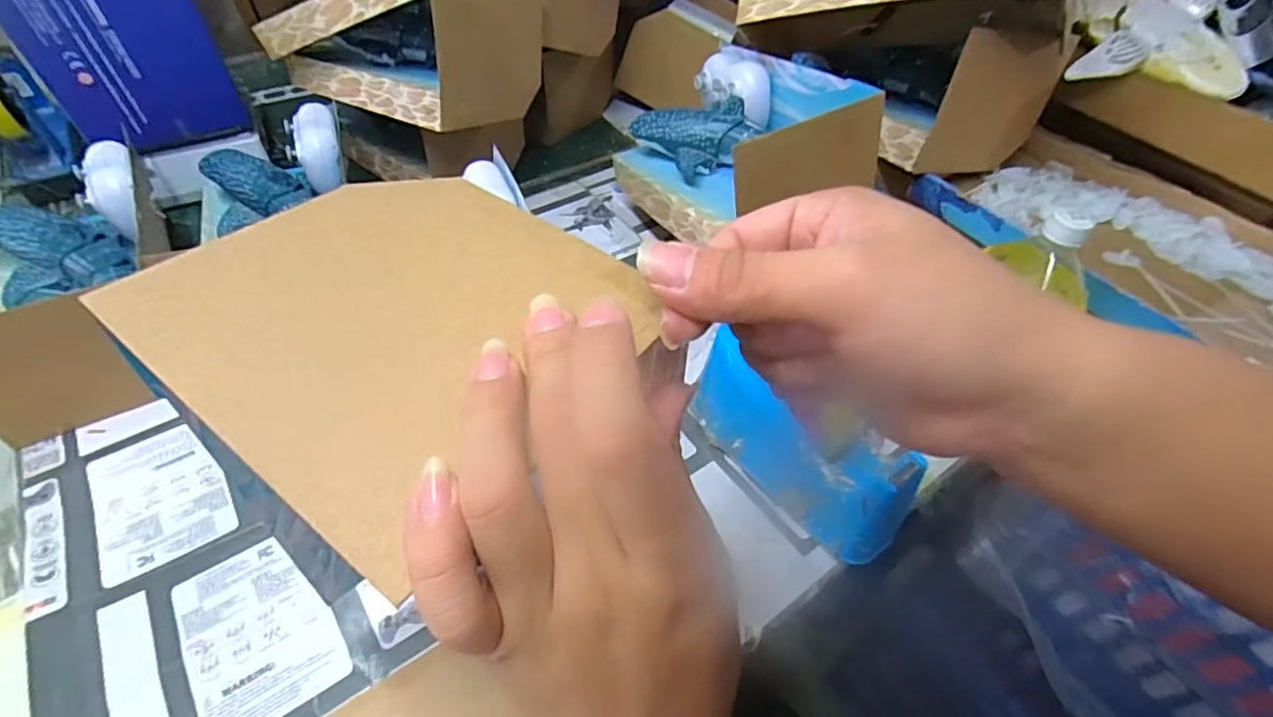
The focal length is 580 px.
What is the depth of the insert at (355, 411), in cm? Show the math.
Endpoints: (92, 290), (407, 594)
Real size ≈ 14.7 cm
Apparent size = sqrt((407 - 92)^2 + (594 - 290)^2) = 438 px
Distance from the camera = focal length * real size / apparent size = 580 * 14.7 / 438 = 19.5 cm
